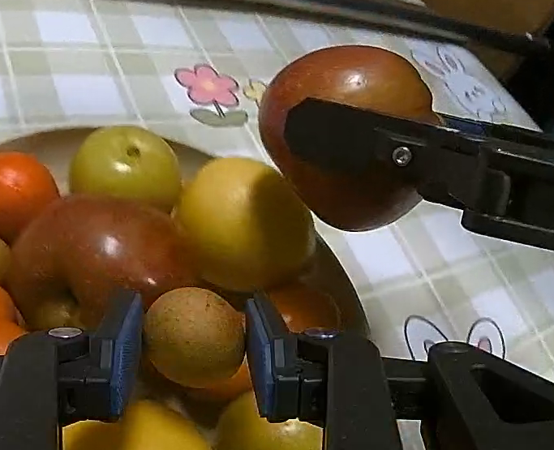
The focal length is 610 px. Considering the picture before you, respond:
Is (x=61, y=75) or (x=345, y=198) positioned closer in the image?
(x=345, y=198)

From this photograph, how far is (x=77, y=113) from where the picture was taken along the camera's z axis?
0.299m

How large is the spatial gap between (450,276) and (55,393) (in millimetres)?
299

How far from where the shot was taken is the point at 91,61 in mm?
328

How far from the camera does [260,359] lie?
0.121 metres

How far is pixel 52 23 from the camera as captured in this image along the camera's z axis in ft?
1.090

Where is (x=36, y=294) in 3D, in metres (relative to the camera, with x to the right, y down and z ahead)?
(-0.077, 0.024, 0.185)

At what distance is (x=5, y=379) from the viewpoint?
83 mm

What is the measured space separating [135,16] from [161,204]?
0.620 feet

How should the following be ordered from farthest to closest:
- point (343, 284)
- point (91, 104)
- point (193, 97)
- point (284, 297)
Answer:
point (193, 97) → point (91, 104) → point (343, 284) → point (284, 297)

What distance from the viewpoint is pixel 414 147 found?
0.514ft

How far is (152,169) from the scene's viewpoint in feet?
0.782

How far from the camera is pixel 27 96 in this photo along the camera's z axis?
0.948 ft

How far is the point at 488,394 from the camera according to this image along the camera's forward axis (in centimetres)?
9.3

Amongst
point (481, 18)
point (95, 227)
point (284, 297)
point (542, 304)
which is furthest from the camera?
point (481, 18)

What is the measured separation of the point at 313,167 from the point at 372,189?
0.019m

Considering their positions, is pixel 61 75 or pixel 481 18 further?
pixel 481 18

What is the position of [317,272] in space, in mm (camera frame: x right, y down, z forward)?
(18, 21, 274)

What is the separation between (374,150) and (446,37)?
452 mm

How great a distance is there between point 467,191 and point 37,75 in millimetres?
246

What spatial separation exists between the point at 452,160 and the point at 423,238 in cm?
21.5

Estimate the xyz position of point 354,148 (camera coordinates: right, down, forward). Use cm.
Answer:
(2.2, -2.1, 16.8)

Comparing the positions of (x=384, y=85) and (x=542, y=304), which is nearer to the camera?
(x=384, y=85)
